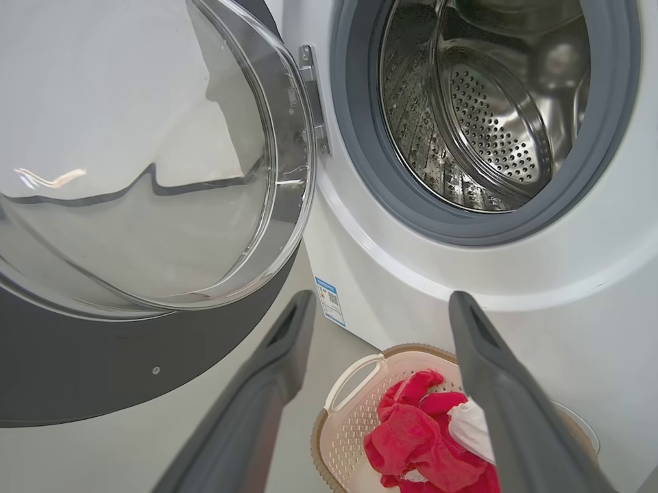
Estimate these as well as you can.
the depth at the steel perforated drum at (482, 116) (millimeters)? The camera is 708 millimeters from the steel perforated drum at (482, 116).
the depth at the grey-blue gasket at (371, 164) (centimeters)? Close to 49.2 centimeters.
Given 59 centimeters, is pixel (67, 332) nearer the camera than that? Yes.
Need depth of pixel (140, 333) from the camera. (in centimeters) Depth: 33.5 centimeters.
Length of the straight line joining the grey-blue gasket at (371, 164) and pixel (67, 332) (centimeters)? Somewhere around 39.0 centimeters.
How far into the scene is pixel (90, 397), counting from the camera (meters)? Roughly 0.303 meters from the viewpoint.
